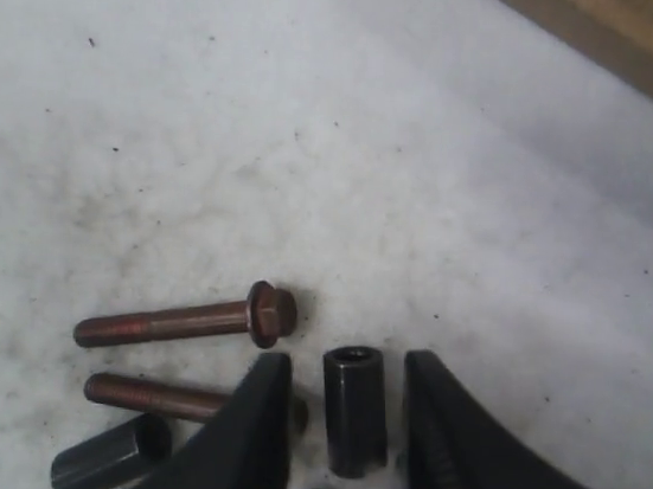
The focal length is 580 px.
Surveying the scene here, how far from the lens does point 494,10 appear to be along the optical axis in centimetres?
16.2

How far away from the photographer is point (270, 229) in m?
0.182

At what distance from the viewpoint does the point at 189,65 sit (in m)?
0.184

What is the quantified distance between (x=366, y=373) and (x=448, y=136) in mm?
72

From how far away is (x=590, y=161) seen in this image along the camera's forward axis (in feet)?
0.523

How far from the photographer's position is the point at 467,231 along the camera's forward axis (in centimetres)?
16.8

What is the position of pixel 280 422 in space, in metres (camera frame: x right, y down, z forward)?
(-0.008, 0.031, 0.102)

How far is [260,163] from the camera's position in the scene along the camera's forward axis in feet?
0.595

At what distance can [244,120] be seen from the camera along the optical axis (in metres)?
0.181

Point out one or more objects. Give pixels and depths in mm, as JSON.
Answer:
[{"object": "sleeve", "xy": [356, 418], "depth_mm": 165}]

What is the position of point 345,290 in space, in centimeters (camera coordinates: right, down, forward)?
(0.6, 1.4, 17.8)

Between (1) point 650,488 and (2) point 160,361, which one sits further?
(2) point 160,361

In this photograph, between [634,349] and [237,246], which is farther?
[237,246]

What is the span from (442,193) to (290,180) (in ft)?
0.152

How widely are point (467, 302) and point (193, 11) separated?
123 mm

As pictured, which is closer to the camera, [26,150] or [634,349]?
[634,349]

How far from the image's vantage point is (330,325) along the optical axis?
0.590 feet

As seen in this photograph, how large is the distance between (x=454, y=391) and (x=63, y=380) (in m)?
0.154
